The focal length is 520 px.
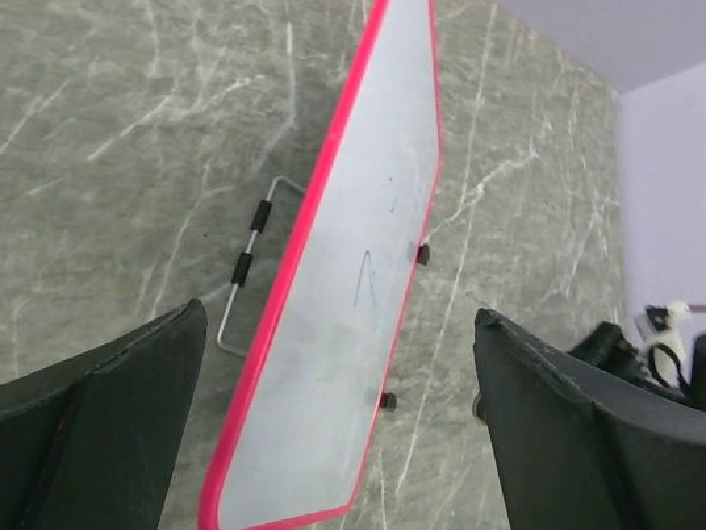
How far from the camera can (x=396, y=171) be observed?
355mm

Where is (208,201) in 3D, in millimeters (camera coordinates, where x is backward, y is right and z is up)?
(-403, -113, 50)

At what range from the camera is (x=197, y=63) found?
411 millimetres

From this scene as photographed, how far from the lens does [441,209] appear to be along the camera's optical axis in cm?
56.9

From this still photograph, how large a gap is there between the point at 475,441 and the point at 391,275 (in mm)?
260

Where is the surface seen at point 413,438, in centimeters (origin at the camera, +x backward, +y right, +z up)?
(-50.7, 6.0, -17.0)

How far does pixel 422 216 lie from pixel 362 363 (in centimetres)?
18.8

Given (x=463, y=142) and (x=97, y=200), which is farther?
(x=463, y=142)

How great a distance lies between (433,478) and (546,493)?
46.2 cm

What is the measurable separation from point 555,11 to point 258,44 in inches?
18.54

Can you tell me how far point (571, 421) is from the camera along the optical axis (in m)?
0.081

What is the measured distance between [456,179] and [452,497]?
1.129 ft

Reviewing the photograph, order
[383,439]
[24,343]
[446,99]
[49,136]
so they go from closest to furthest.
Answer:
[24,343] → [49,136] → [383,439] → [446,99]

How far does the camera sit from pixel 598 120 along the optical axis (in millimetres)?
830

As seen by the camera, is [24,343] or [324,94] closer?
[24,343]

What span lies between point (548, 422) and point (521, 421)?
1.6 centimetres

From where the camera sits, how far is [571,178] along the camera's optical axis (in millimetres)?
754

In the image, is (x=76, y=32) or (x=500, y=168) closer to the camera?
(x=76, y=32)

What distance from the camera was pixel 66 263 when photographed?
13.32 inches

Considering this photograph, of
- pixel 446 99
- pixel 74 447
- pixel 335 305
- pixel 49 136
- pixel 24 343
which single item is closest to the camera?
pixel 74 447

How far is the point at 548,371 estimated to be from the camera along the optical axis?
0.310 feet

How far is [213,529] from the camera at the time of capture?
0.188 m

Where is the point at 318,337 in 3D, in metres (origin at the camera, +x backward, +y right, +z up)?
(-0.264, -0.017, -0.037)
